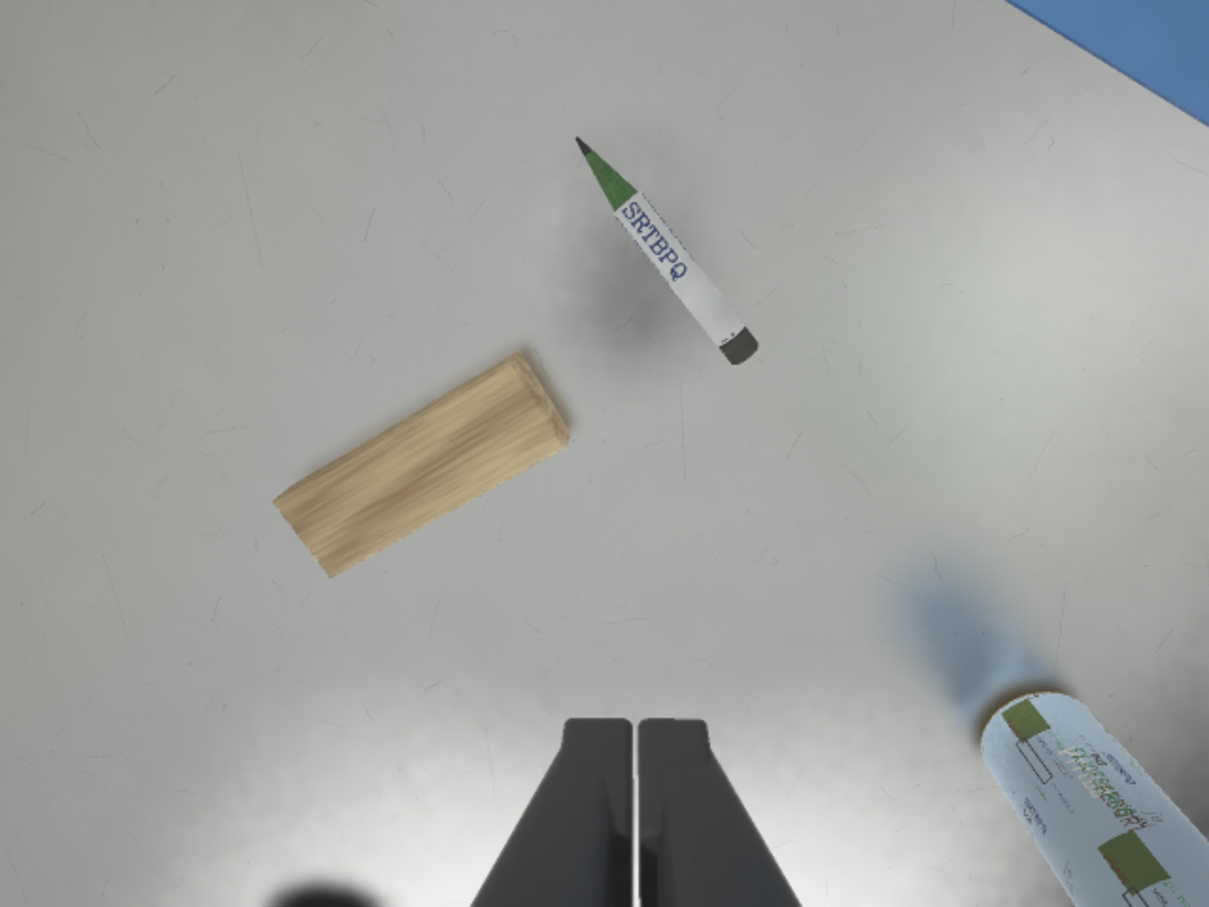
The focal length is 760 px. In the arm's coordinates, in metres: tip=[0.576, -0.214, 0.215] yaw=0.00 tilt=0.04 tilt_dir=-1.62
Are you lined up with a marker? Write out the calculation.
Marker: pixel (673, 261)
Where the gripper would land: (634, 397)
Gap right in the image ≈ 0.015 m
Gap up in the image ≈ 0.056 m
Image right, in the arm's axes = (cos(yaw), sin(yaw)) = (cos(0.00), sin(0.00)) = (1.000, 0.000)
Image up, in the arm's axes = (-sin(yaw), cos(yaw)) = (0.000, 1.000)
Move = gap right × image right + gap up × image up = 0.015 × (1.000, 0.000) + 0.056 × (0.000, 1.000) = (0.015, 0.056) m
Goal = tip + move = (0.576, -0.214) + (0.015, 0.056) = (0.591, -0.158) m
Length of the move = √(0.015² + 0.056²) = 0.058 m
Lined up (within 0.02 m)? 0.058 ≥ 0.02, so no
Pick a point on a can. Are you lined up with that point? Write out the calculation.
Can: pixel (1094, 807)
Where the gripper would land: (634, 397)
Gap right in the image ≈ 0.175 m
Gap up in the image ≈ -0.144 m
Image right, in the arm's axes = (cos(yaw), sin(yaw)) = (cos(0.00), sin(0.00)) = (1.000, 0.000)
Image up, in the arm's axes = (-sin(yaw), cos(yaw)) = (0.000, 1.000)
Move = gap right × image right + gap up × image up = 0.175 × (1.000, 0.000) + (-0.144) × (0.000, 1.000) = (0.175, -0.144) m
Goal = tip + move = (0.576, -0.214) + (0.175, -0.144) = (0.751, -0.358) m
Length of the move = √(0.175² + (-0.144)²) = 0.227 m
Lined up (within 0.02 m)? 0.227 ≥ 0.02, so no
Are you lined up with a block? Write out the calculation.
Block: pixel (425, 465)
Where the gripper would land: (634, 397)
Gap right in the image ≈ -0.085 m
Gap up in the image ≈ -0.023 m
Image right, in the arm's axes = (cos(yaw), sin(yaw)) = (cos(0.00), sin(0.00)) = (1.000, 0.000)
Image up, in the arm's axes = (-sin(yaw), cos(yaw)) = (0.000, 1.000)
Move = gap right × image right + gap up × image up = -0.085 × (1.000, 0.000) + (-0.023) × (0.000, 1.000) = (-0.085, -0.023) m
Goal = tip + move = (0.576, -0.214) + (-0.085, -0.023) = (0.491, -0.237) m
Length of the move = √((-0.085)² + (-0.023)²) = 0.088 m
Lined up (within 0.02 m)? 0.088 ≥ 0.02, so no
